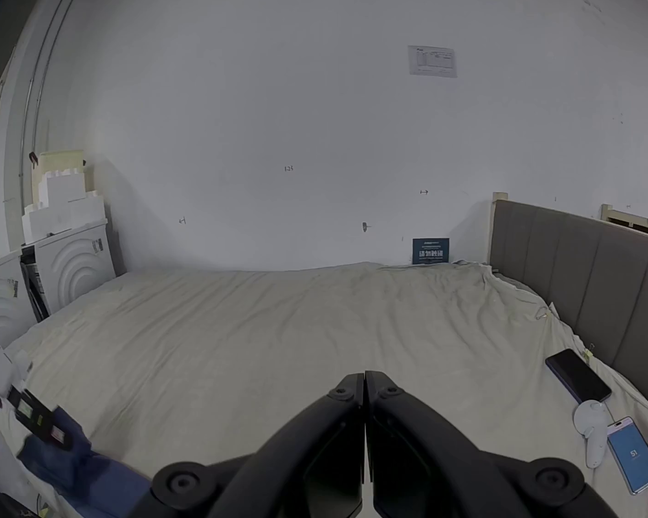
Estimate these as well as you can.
point (x=410, y=76) vs point (x=498, y=299) closest:
point (x=498, y=299)
farther-by point (x=351, y=287) vs point (x=163, y=369) (cm):
40.5
point (x=352, y=386) depth value (cm):
9.1
depth to point (x=313, y=119) (cm):
107.4
camera-to-point (x=312, y=199) distance (cm):
117.7
